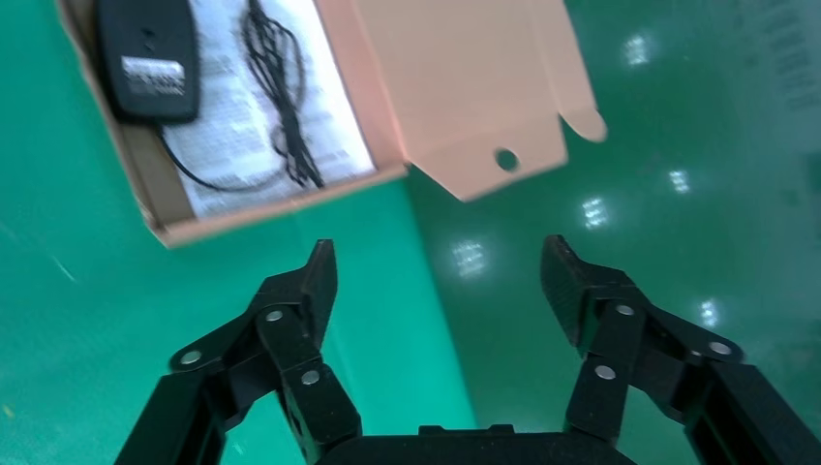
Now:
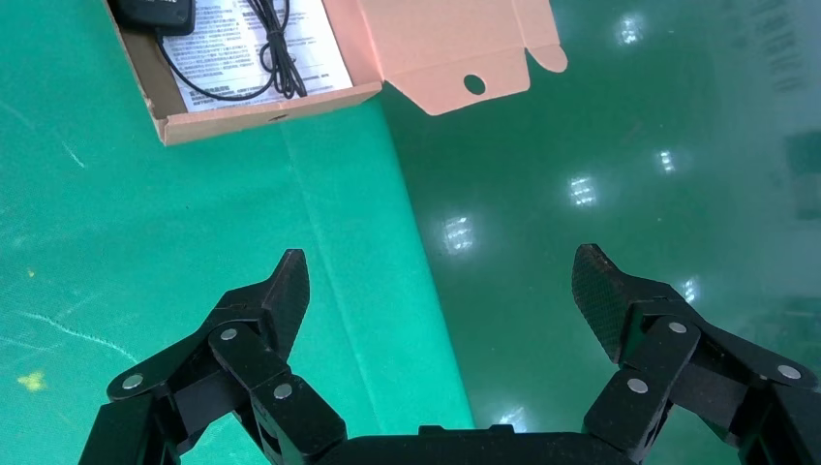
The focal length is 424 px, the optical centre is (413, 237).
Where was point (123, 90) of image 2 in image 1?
[122, 189]
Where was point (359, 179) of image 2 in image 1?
[380, 270]
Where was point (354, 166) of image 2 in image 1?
[375, 255]
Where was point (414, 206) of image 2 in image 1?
[441, 295]
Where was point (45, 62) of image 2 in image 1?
[39, 165]
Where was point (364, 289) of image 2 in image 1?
[385, 394]
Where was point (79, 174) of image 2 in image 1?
[69, 288]
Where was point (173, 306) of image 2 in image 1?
hidden
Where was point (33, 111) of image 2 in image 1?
[21, 221]
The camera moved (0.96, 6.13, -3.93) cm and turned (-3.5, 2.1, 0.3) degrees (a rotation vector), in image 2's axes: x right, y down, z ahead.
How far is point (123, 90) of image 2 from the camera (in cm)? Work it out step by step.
Same point in image 1: (122, 189)
Lens distortion: small
With the camera's turn undone = (122, 189) rotated by (3.5, -2.1, -0.3) degrees = (95, 163)
Shift in y = 163 - 90 = 73 px
Pixels from centre = 163 - 237 = -74 px
Depth = (focal length · move down - pixels from centre · move ahead) / shift = (424 · 6.13 - (-74) · (-3.93)) / 73 = (2599.12 - 290.82) / 73 = 2308.3 / 73 = 31.6 cm
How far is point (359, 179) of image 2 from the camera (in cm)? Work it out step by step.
Same point in image 1: (380, 270)
Lens distortion: small
With the camera's turn undone = (380, 270) rotated by (3.5, -2.1, -0.3) degrees = (365, 244)
Shift in y = 244 - 179 = 65 px
Pixels from centre = 244 - 237 = 7 px
Depth = (focal length · move down - pixels from centre · move ahead) / shift = (424 · 6.13 - 7 · (-3.93)) / 65 = (2599.12 - (-27.51)) / 65 = 2626.63 / 65 = 40.4 cm
